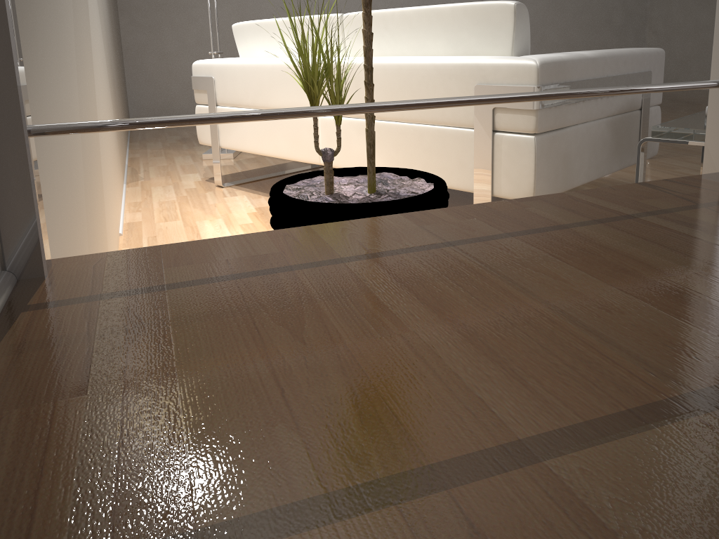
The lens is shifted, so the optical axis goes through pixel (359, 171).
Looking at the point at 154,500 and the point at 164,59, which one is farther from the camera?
the point at 164,59

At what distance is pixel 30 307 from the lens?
1.43 ft

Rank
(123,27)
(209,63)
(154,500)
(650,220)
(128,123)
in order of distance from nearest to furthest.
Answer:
(154,500) → (128,123) → (650,220) → (209,63) → (123,27)

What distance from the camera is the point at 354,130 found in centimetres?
212

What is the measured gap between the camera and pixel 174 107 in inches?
228

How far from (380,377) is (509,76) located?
143 centimetres

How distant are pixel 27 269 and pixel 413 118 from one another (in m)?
1.52

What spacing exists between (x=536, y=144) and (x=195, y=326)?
4.54 feet

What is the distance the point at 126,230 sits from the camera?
2193 mm

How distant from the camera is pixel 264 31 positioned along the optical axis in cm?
262

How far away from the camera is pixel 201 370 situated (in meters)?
0.34

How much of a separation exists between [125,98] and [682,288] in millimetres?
4871

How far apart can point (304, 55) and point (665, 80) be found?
7.20m

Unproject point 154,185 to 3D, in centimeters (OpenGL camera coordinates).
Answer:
(-97, -7, -290)

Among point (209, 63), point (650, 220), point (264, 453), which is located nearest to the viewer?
point (264, 453)

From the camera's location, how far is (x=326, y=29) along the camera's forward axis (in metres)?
1.20

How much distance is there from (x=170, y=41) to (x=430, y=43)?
4242 mm

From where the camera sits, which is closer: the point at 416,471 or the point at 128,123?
the point at 416,471

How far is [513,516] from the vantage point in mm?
231

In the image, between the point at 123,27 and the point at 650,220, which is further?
the point at 123,27

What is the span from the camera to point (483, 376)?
328mm

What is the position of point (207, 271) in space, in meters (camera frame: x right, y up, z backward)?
(-0.12, -0.08, -0.50)

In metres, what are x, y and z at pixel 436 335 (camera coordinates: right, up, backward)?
(0.05, -0.10, -0.37)
